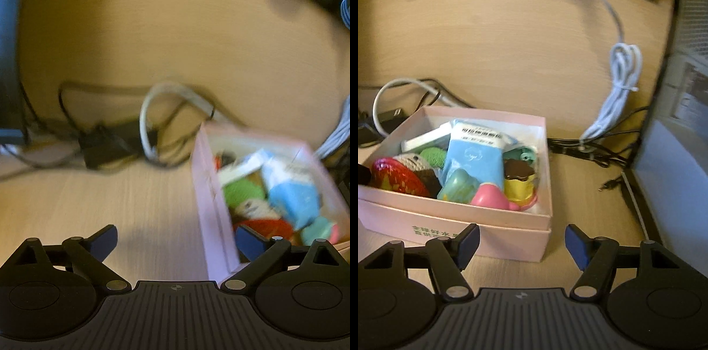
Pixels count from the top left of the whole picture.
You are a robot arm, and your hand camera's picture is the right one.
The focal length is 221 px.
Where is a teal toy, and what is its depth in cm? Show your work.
Pixel: (457, 185)
Edge pixels: (446, 181), (472, 198)
Size in the image = √((472 − 446)² + (198 − 181)²) = 31 px
Actual size ≈ 2.9 cm
Distance = focal length × actual size ÷ size in the image = 221 × 2.9 ÷ 31 = 20.7 cm
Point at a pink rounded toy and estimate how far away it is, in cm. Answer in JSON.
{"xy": [489, 197], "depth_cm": 18.6}
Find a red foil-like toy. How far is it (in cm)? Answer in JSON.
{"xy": [397, 178], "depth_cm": 18.3}
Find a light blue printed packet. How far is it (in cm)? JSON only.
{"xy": [474, 157], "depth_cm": 22.1}
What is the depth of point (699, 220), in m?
0.14
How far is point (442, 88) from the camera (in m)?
0.34
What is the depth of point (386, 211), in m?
0.17
